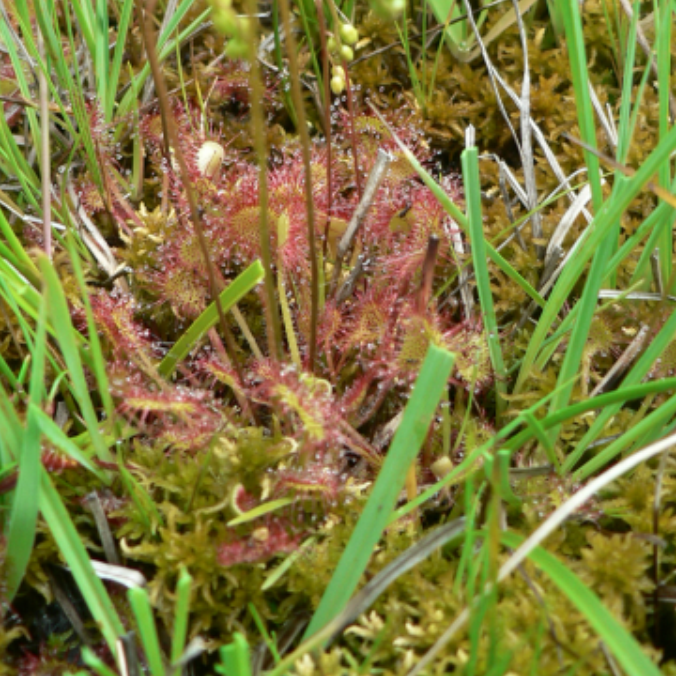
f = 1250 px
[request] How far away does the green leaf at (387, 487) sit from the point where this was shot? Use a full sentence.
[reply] From the lens, the green leaf at (387, 487) is about 6.1 inches away.
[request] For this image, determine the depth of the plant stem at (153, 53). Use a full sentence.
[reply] The distance between the lens and the plant stem at (153, 53) is 7.1 inches.
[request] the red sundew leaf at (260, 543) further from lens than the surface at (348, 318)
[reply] No.
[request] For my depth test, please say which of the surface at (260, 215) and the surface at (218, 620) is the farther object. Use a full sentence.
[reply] Measured from the camera, the farther of the surface at (260, 215) and the surface at (218, 620) is the surface at (260, 215).
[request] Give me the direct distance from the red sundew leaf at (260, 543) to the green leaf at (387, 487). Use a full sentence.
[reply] The distance of the red sundew leaf at (260, 543) from the green leaf at (387, 487) is about 1.0 inches.
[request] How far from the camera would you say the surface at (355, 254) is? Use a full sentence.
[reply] The range from the camera to the surface at (355, 254) is 8.2 inches.
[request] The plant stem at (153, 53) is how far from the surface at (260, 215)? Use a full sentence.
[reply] Going straight from the surface at (260, 215) to the plant stem at (153, 53) covers 1.3 inches.
